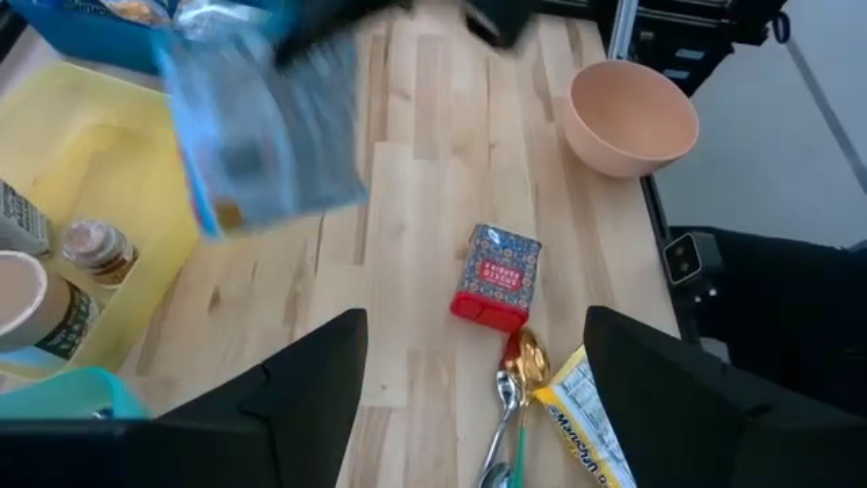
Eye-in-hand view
Q: Give me the width of the smooth round pink bowl, please.
[1] 7.6 centimetres [2] 28.7 centimetres [3] 14.8 centimetres
A: [3] 14.8 centimetres
Q: Who is nearer to the camera, the yellow-and-white crinkled noodle packet or the smooth round pink bowl?
[1] the yellow-and-white crinkled noodle packet [2] the smooth round pink bowl
A: [1] the yellow-and-white crinkled noodle packet
Q: Compute the depth of the small rectangular red patterned tin in camera coordinates.
[1] 39.2 centimetres [2] 19.9 centimetres [3] 14.1 centimetres [4] 27.9 centimetres
A: [1] 39.2 centimetres
Q: Guess how far the shiny gold metal spoon is from the lens.
[1] 38.6 centimetres [2] 13.5 centimetres [3] 27.2 centimetres [4] 19.1 centimetres
A: [1] 38.6 centimetres
